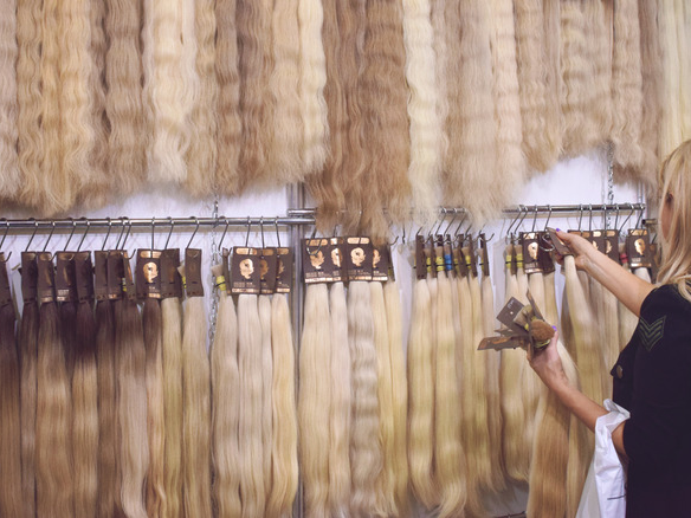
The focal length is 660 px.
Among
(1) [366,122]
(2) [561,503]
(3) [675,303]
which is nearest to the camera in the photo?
(3) [675,303]

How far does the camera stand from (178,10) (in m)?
2.32

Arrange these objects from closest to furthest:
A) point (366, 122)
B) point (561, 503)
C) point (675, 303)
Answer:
point (675, 303)
point (561, 503)
point (366, 122)

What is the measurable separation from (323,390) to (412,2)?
1.51 metres

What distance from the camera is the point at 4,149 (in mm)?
2188

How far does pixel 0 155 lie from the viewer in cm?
218

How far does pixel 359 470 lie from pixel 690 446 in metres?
1.14

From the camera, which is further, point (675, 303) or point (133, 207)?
point (133, 207)

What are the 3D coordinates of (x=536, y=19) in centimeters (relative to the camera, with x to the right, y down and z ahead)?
(78, -98, 265)

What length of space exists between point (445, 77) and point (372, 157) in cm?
46

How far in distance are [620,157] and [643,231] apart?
1.06 feet

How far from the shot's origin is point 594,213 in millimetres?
2809

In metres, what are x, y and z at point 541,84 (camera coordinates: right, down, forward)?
(0.79, -0.71, 2.62)

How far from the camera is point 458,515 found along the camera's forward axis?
95.5 inches

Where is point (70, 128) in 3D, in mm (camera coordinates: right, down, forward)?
(-909, -433, 2219)

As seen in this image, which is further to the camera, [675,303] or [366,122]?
[366,122]

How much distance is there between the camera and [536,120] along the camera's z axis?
2.62 m

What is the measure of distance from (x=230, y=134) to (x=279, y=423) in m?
1.05

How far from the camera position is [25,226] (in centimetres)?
227

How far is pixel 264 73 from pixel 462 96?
765mm

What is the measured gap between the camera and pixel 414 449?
2428mm

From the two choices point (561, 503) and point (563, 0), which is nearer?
point (561, 503)

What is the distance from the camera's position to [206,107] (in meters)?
2.37
